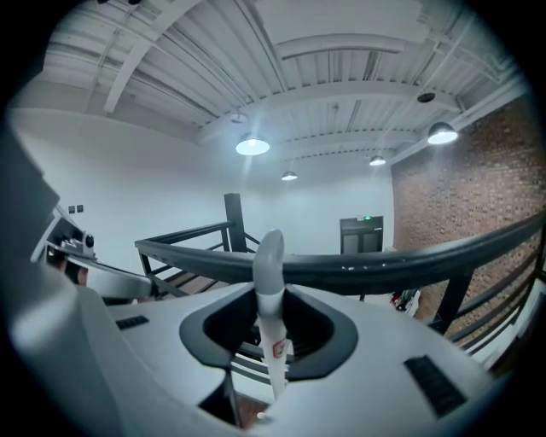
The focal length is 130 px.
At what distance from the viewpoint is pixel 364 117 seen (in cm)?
240.8

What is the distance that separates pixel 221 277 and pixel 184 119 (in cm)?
336.5

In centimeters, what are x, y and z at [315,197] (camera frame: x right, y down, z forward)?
(189.0, -81.0, 551.8)

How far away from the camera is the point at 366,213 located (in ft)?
16.160

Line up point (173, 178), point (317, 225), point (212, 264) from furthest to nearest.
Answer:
point (317, 225), point (173, 178), point (212, 264)

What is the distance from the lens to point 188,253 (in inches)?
15.29

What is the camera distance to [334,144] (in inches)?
139.14

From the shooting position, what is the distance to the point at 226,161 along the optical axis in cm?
367.6

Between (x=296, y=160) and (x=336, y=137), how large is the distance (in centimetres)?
236.1

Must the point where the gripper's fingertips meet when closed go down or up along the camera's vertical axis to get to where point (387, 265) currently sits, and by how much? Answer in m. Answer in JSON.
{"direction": "down", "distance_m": 0.037}

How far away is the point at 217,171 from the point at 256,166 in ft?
7.600

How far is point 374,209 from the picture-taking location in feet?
15.700

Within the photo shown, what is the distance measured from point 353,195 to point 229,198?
532.3 cm

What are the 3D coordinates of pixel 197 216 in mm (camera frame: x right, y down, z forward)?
(-1785, 12, 2824)

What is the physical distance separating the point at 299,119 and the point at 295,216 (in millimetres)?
3964

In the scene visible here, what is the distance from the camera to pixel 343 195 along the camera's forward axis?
5.145 metres

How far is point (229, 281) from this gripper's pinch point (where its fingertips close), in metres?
0.251

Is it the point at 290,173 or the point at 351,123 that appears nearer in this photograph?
the point at 351,123

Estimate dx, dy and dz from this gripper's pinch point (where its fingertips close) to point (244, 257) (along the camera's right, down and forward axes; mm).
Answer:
(-65, 53, 211)

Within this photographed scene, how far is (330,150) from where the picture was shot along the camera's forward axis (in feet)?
15.766

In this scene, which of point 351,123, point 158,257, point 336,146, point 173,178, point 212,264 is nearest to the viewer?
point 212,264

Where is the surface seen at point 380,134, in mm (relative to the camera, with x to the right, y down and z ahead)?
(3337, -2530, 2912)

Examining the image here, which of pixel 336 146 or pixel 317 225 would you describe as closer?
pixel 336 146

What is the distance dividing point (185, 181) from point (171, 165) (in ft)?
1.501

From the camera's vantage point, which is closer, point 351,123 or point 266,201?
point 351,123

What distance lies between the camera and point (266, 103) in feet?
6.376

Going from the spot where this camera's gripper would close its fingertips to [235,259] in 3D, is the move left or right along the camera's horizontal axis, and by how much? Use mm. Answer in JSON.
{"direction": "left", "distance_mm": 88}
